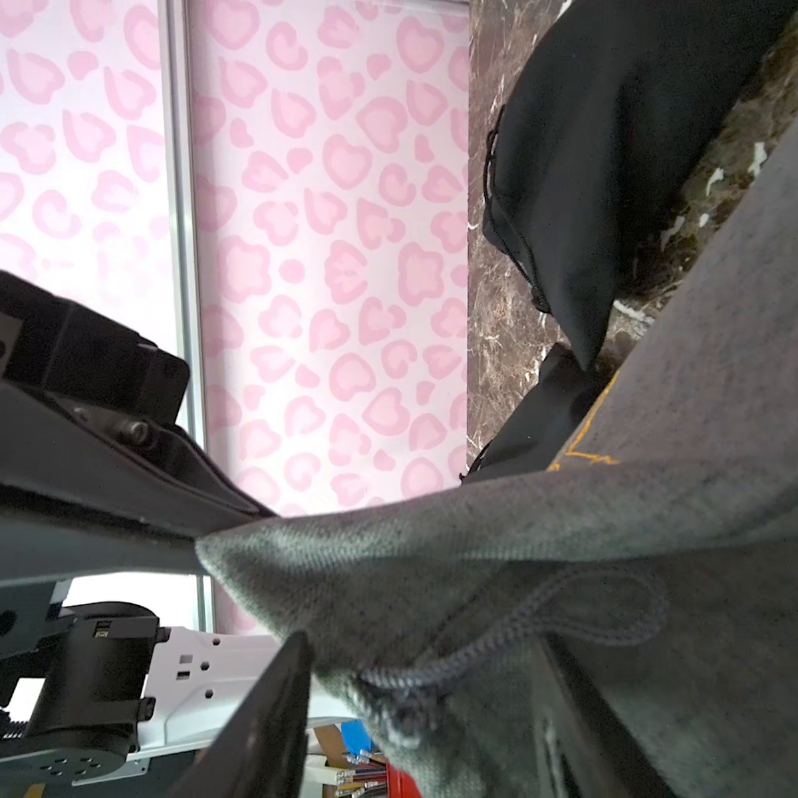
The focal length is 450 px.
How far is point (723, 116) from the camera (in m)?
0.23
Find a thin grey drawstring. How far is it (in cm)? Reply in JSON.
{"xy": [402, 693], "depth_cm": 8.8}
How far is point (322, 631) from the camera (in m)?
0.10
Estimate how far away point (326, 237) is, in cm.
67.0
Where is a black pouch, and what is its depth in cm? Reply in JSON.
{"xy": [632, 78], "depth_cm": 20.1}
